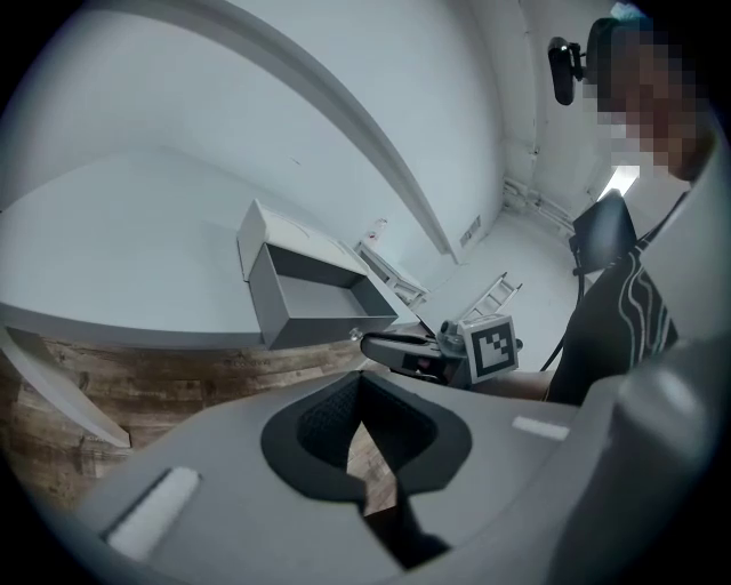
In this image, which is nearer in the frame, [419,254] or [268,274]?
[268,274]

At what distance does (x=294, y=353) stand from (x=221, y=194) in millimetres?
977

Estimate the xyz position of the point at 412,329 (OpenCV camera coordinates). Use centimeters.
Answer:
(83.4, 66.5, 291.6)

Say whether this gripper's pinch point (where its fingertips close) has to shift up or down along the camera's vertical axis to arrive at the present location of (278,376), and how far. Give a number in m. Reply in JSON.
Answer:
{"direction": "down", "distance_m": 0.426}

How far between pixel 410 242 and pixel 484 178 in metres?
1.374

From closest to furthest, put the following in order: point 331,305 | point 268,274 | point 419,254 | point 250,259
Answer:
point 268,274 < point 250,259 < point 331,305 < point 419,254

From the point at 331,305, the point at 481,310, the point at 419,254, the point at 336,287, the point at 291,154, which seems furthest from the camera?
the point at 481,310

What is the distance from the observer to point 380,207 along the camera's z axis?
1463 millimetres

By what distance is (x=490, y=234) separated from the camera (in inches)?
113.29

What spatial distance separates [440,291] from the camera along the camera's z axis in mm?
3350

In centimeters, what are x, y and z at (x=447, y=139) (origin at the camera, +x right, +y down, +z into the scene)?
(70.6, -131.1, 111.6)

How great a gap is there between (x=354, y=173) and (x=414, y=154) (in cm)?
48.3

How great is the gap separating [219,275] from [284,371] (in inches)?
36.34

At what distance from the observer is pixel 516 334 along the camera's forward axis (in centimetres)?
239.3

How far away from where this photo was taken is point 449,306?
3.194 meters

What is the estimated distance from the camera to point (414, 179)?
127.8 centimetres

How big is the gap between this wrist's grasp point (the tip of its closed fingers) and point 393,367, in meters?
0.106

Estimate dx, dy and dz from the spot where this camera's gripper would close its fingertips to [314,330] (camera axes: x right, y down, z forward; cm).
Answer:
(-6.3, -1.1, 7.1)

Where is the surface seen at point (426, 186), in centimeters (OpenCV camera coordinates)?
(55.8, -95.6, 137.8)

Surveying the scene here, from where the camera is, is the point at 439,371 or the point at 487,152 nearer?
the point at 439,371

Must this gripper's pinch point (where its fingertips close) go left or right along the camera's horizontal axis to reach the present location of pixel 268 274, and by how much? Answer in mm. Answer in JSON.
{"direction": "left", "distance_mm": 110}

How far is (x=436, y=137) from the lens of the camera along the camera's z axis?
1059 millimetres

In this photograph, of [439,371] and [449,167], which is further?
[449,167]

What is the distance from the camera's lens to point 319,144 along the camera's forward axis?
2.797 feet

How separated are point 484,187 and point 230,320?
2906 millimetres

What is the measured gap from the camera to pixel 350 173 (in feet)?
3.598

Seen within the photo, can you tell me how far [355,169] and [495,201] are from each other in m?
2.662
